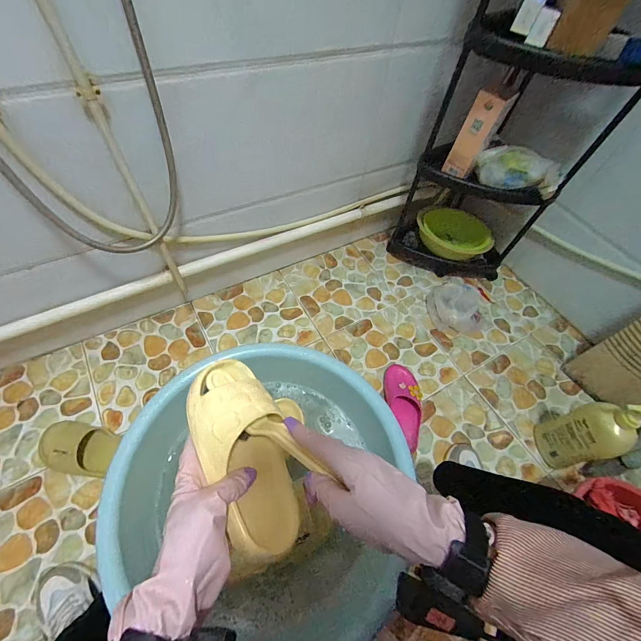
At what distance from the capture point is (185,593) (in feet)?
0.88

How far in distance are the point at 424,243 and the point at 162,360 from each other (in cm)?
88.5

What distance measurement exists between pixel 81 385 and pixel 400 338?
890 millimetres

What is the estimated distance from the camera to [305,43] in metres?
0.65

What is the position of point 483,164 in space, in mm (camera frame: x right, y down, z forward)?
(408, -391, 801)

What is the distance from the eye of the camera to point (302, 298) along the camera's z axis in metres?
1.03

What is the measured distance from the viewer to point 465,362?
93.2cm

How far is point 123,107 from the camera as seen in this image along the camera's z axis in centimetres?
52.2

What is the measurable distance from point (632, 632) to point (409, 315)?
0.83 m

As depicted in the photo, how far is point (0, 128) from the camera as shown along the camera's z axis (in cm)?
46.8

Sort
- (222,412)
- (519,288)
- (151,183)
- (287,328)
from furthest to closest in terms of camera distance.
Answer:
(519,288), (287,328), (151,183), (222,412)

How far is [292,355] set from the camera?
58.9cm

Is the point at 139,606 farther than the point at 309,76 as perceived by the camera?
No

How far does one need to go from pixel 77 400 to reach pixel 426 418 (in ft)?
2.95

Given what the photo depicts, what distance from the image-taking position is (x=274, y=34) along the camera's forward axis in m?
0.64

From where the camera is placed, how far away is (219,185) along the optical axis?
2.558 ft

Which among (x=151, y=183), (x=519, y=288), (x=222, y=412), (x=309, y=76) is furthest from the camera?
(x=519, y=288)

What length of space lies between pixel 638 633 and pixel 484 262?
1029 millimetres

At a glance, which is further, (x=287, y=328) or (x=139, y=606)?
(x=287, y=328)

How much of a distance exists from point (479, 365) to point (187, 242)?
34.22 inches

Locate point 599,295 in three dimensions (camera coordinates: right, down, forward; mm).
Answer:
(742, -68, 850)

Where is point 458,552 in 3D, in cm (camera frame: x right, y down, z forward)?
(11.7, 19.6, 27.0)
